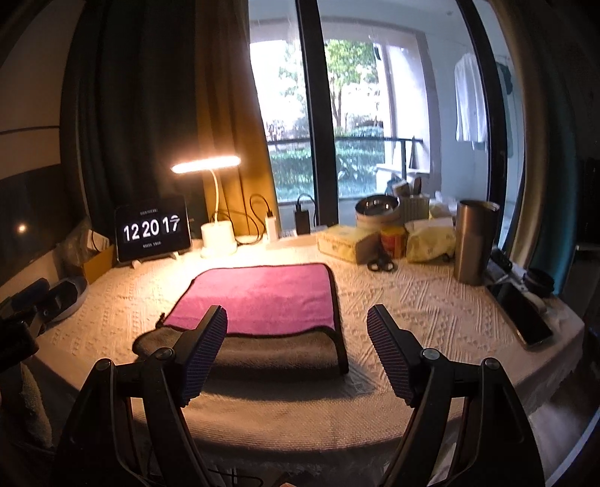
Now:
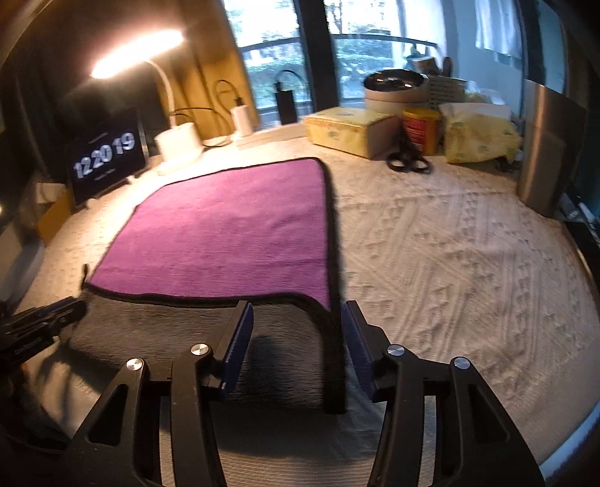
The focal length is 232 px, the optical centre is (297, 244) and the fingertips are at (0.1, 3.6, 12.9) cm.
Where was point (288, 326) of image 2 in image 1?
[318, 341]
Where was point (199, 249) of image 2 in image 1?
[259, 312]
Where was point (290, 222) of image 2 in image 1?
[312, 301]
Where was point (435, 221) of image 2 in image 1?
[392, 299]
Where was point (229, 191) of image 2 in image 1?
[269, 281]
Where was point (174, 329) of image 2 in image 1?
[256, 348]
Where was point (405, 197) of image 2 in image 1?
[376, 287]
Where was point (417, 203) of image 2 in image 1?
[383, 290]
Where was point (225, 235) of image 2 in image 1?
[275, 306]
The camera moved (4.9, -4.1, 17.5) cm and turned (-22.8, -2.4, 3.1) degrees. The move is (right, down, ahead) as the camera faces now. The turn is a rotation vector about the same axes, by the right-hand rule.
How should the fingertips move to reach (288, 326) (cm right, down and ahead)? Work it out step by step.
Match in image 1: (318, 341)
Lens distortion: too large to triangulate
Depth by eye ≈ 12.4 cm
Right of the camera ≈ -0.5 cm
Down from the camera ≈ 4.6 cm
From the fingertips = (right, down, depth) - fingertips = (-0.5, 4.6, 12.4) - (0.1, 3.6, 12.9) = (-0.6, 1.0, -0.5) cm
Between the fingers? yes
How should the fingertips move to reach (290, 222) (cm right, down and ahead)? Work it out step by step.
Match in image 1: (312, 301)
Lens distortion: small
Corrected for the turn = (312, 301) rotated by (22.8, 2.4, -3.1) degrees = (322, 206)
Disparity in x = 322 - 290 = 32 px
Pixels from centre = 322 - 297 = 25 px
Depth = (focal length * move right - pixels from centre * move ahead) / disparity = (232 * 4.9 - 25 * 17.5) / 32 = (1136.8 - 437.5) / 32 = 699.3 / 32 = 21.9 cm
Right of the camera = (x - centre x) * depth / focal length = (290 - 297) * 21.9 / 232 = -0.7 cm
Down from the camera = (y - centre y) * depth / focal length = (222 - 244) * 21.9 / 232 = -2.1 cm
From the fingertips = (right, down, depth) - fingertips = (-0.7, -2.1, 21.9) - (0.1, 3.6, 12.9) = (-0.8, -5.7, 9.0) cm
Between the fingers? no
